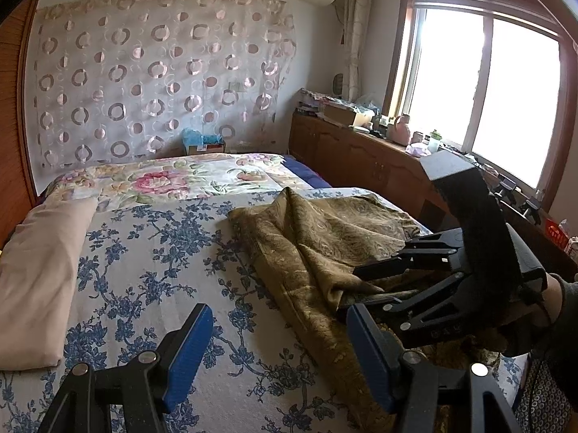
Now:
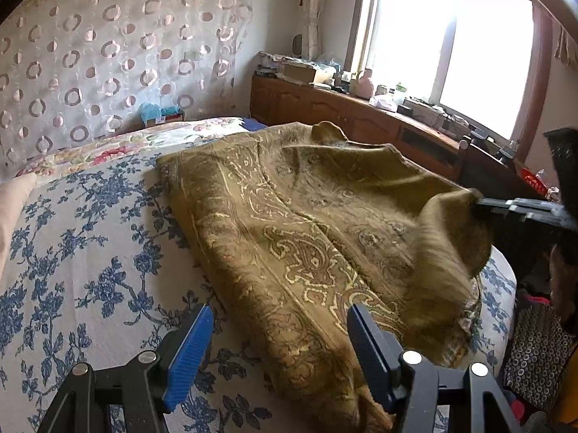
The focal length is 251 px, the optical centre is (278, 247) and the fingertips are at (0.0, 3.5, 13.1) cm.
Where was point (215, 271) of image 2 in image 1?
[312, 338]
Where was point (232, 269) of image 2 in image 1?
[328, 338]
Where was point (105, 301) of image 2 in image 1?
[205, 352]
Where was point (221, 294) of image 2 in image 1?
[316, 355]
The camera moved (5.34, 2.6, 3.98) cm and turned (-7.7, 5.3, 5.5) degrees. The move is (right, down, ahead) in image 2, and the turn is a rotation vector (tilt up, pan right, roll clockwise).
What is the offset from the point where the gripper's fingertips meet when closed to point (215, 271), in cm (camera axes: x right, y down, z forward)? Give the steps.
Same point in image 1: (312, 338)
Lens distortion: small
With the camera's turn undone = (312, 338) rotated by (7.7, -5.3, -5.5) degrees = (294, 298)
Shift in x = 294 − 215 = 79 px
Pixels from centre = 294 − 278 = 16 px
Depth = (focal length × move right − pixels from centre × move ahead) ÷ shift = (251 × 5.34 − 16 × 3.98) ÷ 79 = (1340.34 − 63.68) ÷ 79 = 1276.66 ÷ 79 = 16.2 cm
Right of the camera = (x − centre x) × depth ÷ focal length = (215 − 278) × 16.2 ÷ 251 = -4.1 cm
Down from the camera = (y − centre y) × depth ÷ focal length = (271 − 247) × 16.2 ÷ 251 = 1.5 cm
Offset = (right, down, depth) − fingertips = (-4.1, 1.5, 16.2) − (0.0, 3.5, 13.1) = (-4.1, -2.0, 3.1) cm
If I closed now, would that point be between the fingertips? no
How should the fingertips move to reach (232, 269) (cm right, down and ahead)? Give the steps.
Same point in image 1: (328, 338)
Lens distortion: small
With the camera's turn undone = (328, 338) rotated by (7.7, -5.3, -5.5) degrees = (309, 297)
Shift in x = 309 − 232 = 77 px
Pixels from centre = 309 − 278 = 31 px
Depth = (focal length × move right − pixels from centre × move ahead) ÷ shift = (251 × 5.34 − 31 × 3.98) ÷ 77 = (1340.34 − 123.38) ÷ 77 = 1216.96 ÷ 77 = 15.8 cm
Right of the camera = (x − centre x) × depth ÷ focal length = (232 − 278) × 15.8 ÷ 251 = -2.9 cm
Down from the camera = (y − centre y) × depth ÷ focal length = (269 − 247) × 15.8 ÷ 251 = 1.4 cm
Offset = (right, down, depth) − fingertips = (-2.9, 1.4, 15.8) − (0.0, 3.5, 13.1) = (-2.9, -2.1, 2.7) cm
If I closed now, would that point be between the fingertips? no
